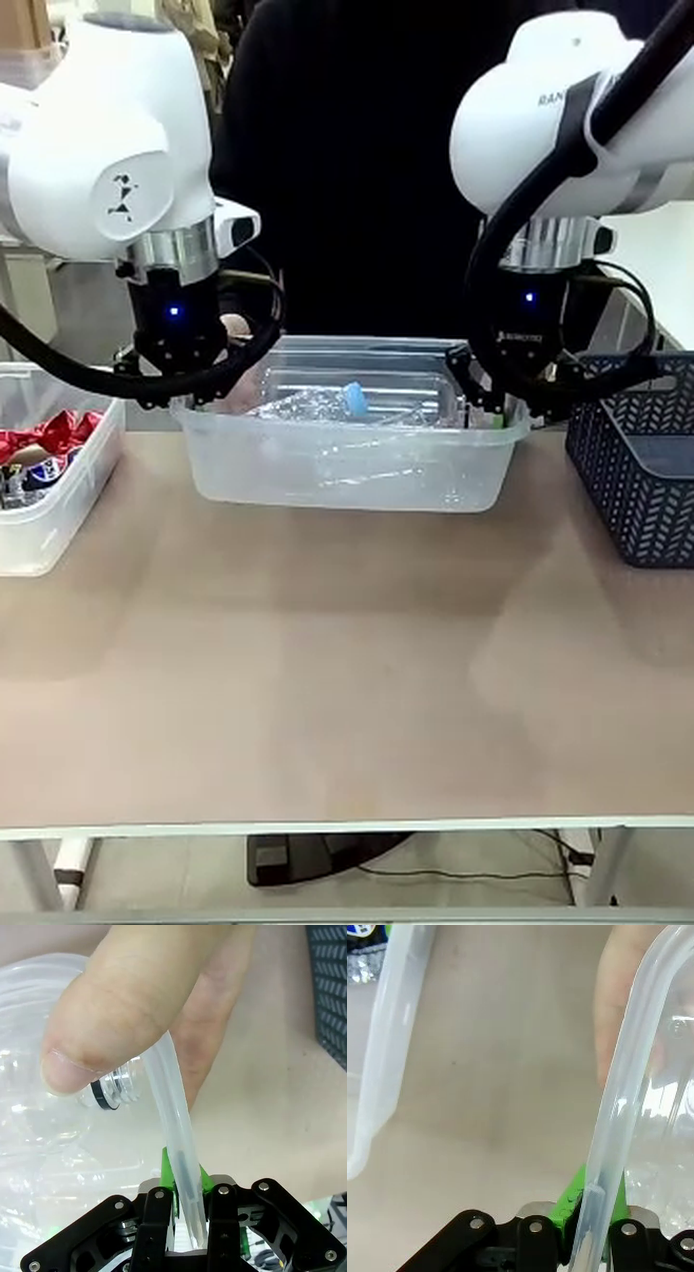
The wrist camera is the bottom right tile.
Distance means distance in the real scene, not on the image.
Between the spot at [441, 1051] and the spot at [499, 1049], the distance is 4.8 cm.
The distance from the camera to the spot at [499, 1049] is 31.0 cm.
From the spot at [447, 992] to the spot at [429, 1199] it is 18.2 cm.
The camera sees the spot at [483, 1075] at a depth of 31.4 cm.
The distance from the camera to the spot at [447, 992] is 30.1 cm.
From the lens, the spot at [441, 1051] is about 31.0 cm away.
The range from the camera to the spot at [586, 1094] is 31.5 cm.
